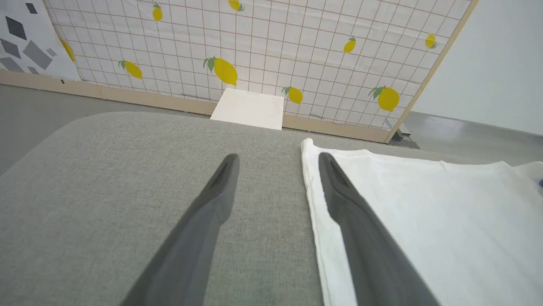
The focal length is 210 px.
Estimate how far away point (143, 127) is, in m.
0.274
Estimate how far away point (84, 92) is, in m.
0.838
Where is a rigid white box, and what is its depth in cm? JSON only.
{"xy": [250, 109], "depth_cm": 70.0}
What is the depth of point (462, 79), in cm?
85.4
